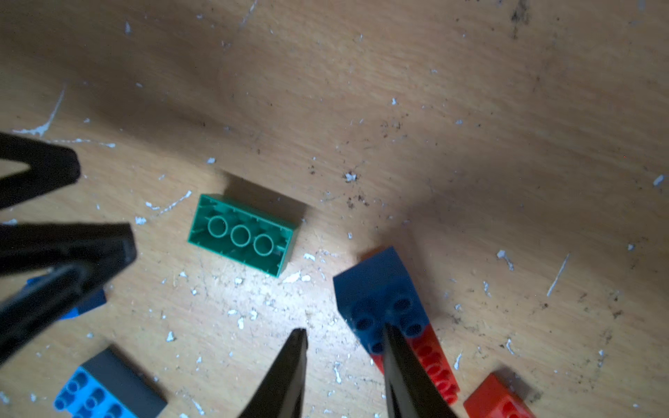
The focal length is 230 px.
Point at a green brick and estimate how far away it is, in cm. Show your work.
Location: (233, 230)
Edge pixels: (232, 259), (252, 208)
Size in pixels = sqrt((252 - 232)**2 + (259 - 208)**2) = 55 px
Real size ~ 3.4 cm
Depth = focal length * real size / size in pixels = 230 * 3.4 / 55 = 14.2 cm
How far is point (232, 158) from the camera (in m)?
0.170
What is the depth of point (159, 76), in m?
0.169
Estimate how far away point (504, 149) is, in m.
0.159
